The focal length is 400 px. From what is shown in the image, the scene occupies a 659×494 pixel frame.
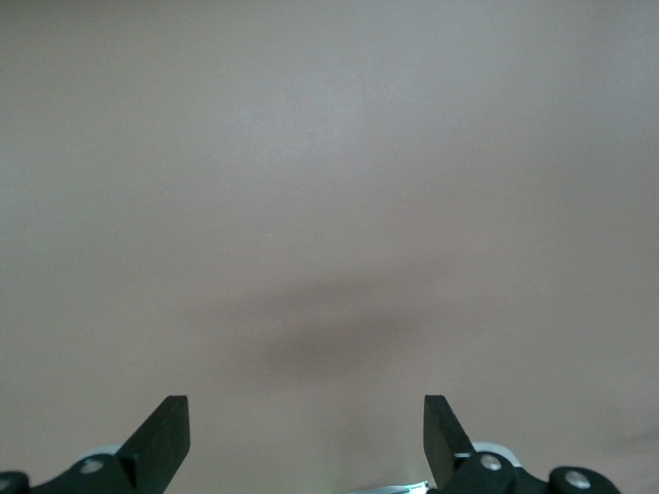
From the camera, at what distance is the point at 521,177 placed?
59.8cm

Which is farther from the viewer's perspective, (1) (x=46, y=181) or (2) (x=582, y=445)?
(2) (x=582, y=445)

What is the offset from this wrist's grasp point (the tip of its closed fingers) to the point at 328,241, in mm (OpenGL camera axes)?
(5, 78, -443)

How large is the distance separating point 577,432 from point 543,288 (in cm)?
26.5

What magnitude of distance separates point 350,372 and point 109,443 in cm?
41.5

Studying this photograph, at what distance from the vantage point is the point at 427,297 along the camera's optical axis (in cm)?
62.5

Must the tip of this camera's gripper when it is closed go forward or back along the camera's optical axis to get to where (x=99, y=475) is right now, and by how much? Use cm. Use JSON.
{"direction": "back", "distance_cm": 6.4}

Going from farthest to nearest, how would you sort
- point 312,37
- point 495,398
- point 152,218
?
point 495,398
point 152,218
point 312,37

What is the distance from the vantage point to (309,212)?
23.59 inches

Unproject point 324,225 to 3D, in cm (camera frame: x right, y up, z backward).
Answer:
(-1.2, 3.9, -60.3)

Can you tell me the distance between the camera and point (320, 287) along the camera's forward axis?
618 millimetres

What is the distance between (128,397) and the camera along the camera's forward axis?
640 millimetres

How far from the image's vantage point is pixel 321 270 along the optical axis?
2.014 feet

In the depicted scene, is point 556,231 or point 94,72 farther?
point 556,231

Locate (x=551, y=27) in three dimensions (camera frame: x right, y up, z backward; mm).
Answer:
(312, 321, -565)

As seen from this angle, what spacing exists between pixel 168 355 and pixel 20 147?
1.229ft

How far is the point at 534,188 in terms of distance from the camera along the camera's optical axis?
60.1 cm

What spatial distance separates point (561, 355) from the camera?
0.646m

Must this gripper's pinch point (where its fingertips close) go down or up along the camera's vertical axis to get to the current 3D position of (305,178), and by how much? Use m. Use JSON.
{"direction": "up", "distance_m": 0.170}

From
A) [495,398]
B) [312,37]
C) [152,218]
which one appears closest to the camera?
[312,37]

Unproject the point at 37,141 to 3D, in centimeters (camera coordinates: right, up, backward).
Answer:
(-42.8, 16.0, -57.3)

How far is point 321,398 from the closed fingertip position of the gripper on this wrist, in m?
0.516

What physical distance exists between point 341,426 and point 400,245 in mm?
315

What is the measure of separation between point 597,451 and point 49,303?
0.931 m

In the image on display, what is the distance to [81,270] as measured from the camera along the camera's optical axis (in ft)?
1.986

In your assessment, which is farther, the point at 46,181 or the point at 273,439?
the point at 273,439

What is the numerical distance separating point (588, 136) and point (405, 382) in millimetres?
470
